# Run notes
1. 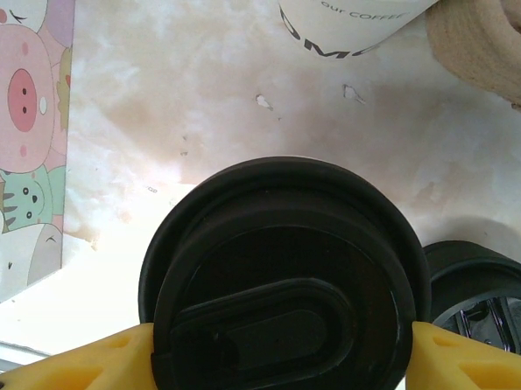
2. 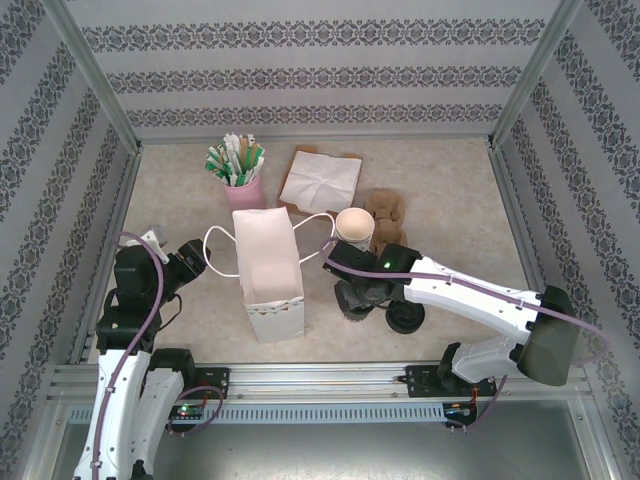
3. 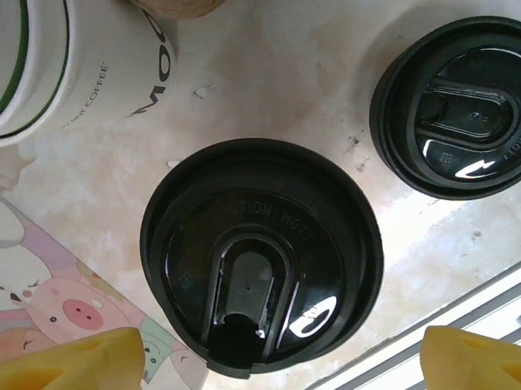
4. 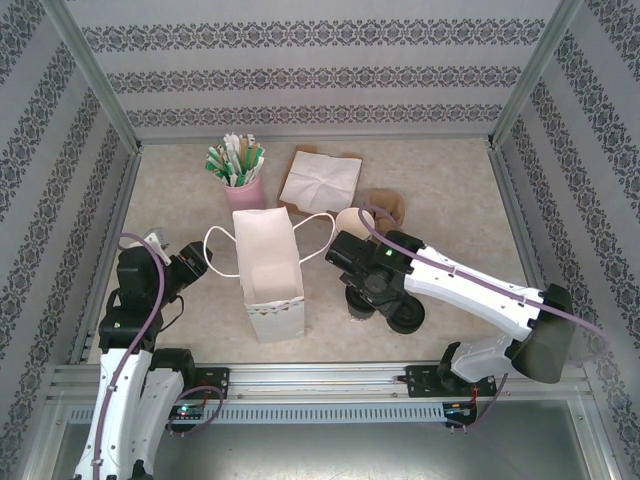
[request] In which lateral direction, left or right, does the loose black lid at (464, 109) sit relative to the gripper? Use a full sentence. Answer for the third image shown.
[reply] To reach the loose black lid at (464, 109), the hand has to go right.
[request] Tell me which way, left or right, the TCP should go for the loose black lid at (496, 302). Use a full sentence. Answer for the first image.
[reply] Measured against the claw, the loose black lid at (496, 302) lies right.
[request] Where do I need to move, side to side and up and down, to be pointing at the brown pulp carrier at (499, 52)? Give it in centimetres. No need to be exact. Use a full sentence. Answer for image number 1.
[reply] Aiming the tool tip at the brown pulp carrier at (499, 52) without moving forward requires 8 cm to the right and 7 cm up.
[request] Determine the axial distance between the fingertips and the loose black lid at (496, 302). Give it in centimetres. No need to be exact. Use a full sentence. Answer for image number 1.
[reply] Along the gripper's pointing direction, the loose black lid at (496, 302) lies ahead of the fingertips by 7 cm.
